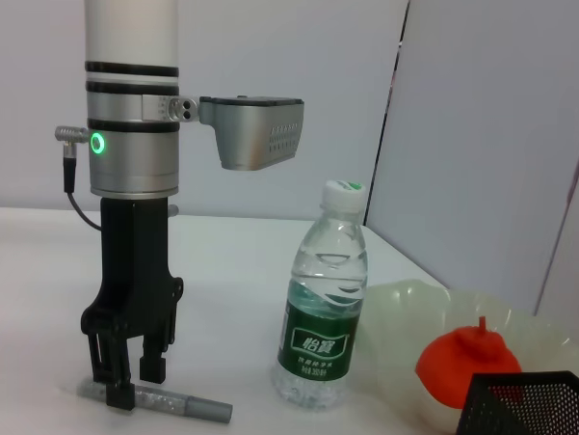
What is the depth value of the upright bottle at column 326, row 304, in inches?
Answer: About 17.1 inches.
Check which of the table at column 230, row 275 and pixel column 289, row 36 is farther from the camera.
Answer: Pixel column 289, row 36, it's more distant.
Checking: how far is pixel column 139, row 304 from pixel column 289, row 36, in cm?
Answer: About 56.9 centimeters, straight-line.
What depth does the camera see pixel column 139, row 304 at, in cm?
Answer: Around 37.8 centimeters.
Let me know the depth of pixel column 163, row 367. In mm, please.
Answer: Roughly 450 millimeters.
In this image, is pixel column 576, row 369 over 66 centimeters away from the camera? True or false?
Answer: false
